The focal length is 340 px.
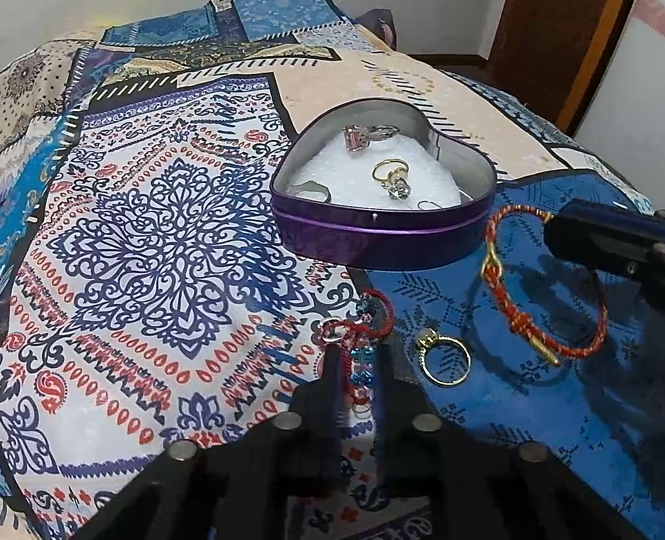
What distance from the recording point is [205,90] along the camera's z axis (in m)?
0.238

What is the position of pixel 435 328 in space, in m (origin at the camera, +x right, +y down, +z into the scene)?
(0.041, 0.023, 0.132)

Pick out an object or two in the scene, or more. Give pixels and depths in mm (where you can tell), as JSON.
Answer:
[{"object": "loose gold ring", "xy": [445, 354]}, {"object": "patchwork bedspread", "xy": [148, 268], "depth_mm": 144}, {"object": "red-and-gold cord bracelet", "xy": [542, 284]}, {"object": "pink stone", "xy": [367, 136], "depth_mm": 176}, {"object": "red tasselled charm", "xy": [360, 328], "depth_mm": 133}]

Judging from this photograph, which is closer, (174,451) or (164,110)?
(174,451)

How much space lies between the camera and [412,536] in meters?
0.078

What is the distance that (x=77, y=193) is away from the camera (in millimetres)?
157

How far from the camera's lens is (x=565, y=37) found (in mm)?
1117

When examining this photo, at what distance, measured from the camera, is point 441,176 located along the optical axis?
0.159m

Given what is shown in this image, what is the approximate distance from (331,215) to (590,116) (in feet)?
3.964

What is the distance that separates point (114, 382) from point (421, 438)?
92mm

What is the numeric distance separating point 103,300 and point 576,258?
0.193 m

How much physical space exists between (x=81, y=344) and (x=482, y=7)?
2298mm

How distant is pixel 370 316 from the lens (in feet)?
0.448

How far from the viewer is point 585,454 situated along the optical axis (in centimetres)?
8.9

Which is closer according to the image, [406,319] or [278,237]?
[406,319]

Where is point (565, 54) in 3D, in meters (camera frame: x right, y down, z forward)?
(1.154, -1.110, 1.166)

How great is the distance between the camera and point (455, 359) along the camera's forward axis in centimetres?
12.2

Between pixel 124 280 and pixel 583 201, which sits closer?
pixel 583 201
